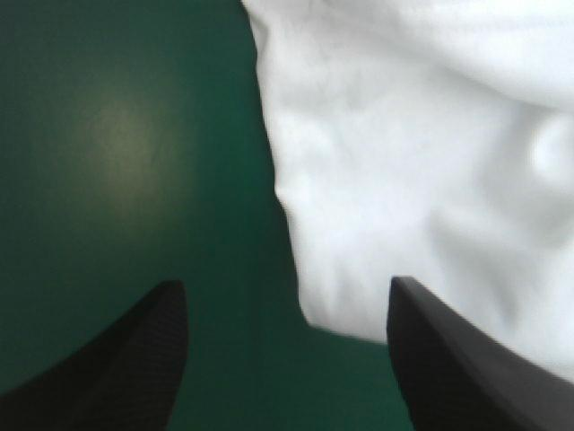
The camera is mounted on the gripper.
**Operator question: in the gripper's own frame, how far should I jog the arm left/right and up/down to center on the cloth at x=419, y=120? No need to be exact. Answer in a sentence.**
Move the gripper 5 cm to the right and 4 cm up.

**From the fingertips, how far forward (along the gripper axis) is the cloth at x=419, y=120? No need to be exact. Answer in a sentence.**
Moving straight along its axis, the tool tip reaches the level of the cloth at x=419, y=120 after 6 cm.

